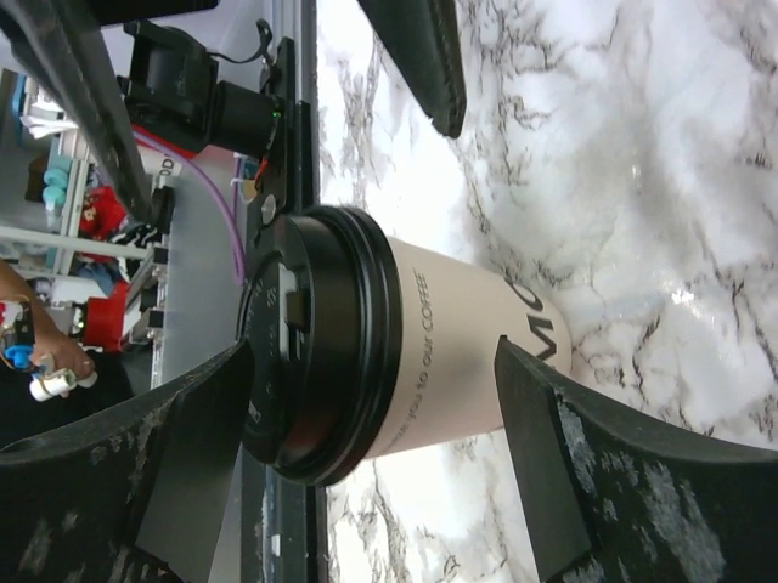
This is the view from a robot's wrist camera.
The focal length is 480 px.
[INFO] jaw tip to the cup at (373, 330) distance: 1.0 inches
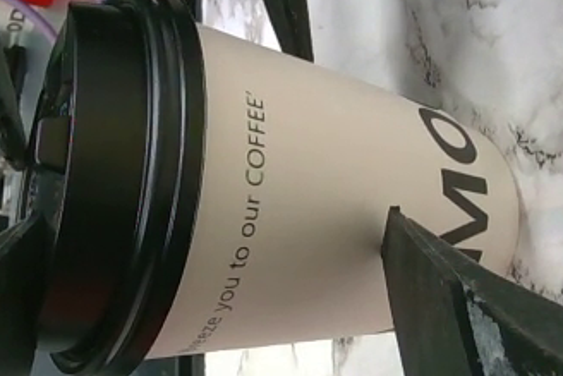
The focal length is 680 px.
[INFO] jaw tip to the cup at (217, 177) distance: 0.9 inches
